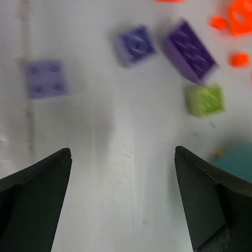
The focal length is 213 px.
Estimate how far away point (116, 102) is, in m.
0.225
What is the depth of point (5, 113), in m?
0.193
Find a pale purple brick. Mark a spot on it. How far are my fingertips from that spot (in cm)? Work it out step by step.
Where the fingertips would meet: at (122, 152), depth: about 14.9 cm
Pale purple brick: at (44, 78), depth: about 18.2 cm
Ahead = object depth - fingertip depth = 18.2 - 14.9 = 3.3 cm
Right of the fingertips: about -6.9 cm
Down from the fingertips: about -5.9 cm
Total distance = sqrt(ahead^2 + right^2 + down^2) = sqrt(3.3^2 + (-6.9)^2 + (-5.9)^2) = 9.7 cm
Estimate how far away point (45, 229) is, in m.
0.104
